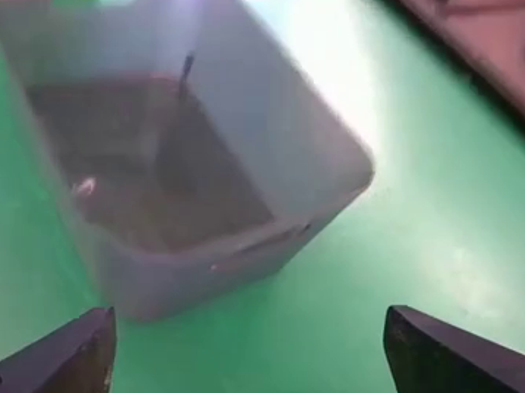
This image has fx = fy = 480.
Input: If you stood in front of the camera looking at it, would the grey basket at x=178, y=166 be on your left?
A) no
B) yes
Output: A
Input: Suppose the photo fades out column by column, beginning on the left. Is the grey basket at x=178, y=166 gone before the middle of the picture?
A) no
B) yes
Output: B
